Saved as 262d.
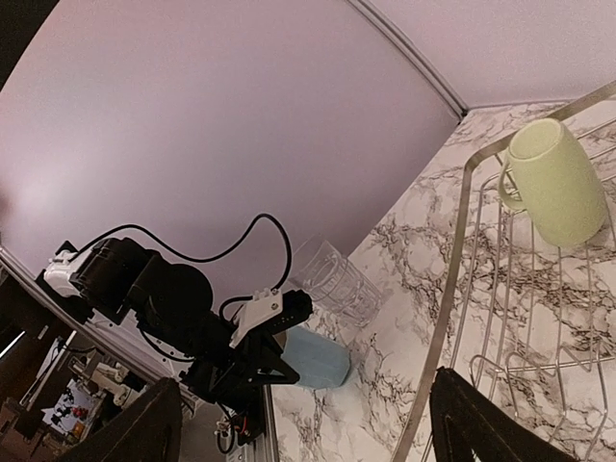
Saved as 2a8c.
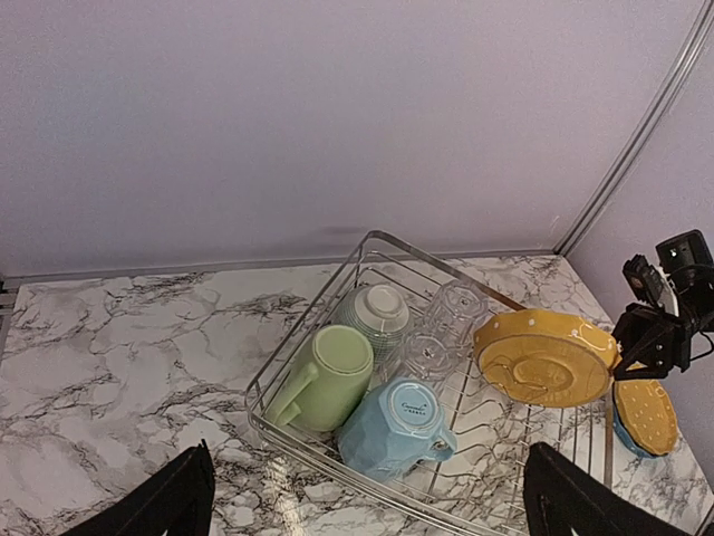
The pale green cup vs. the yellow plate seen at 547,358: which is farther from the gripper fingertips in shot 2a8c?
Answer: yellow plate
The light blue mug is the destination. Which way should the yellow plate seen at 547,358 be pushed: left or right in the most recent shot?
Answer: left
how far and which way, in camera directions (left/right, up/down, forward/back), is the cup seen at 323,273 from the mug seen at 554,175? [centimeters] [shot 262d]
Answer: 17.1 to the left; 10.3 down; 23.5 forward
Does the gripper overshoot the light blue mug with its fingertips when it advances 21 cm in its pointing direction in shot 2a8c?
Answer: Yes
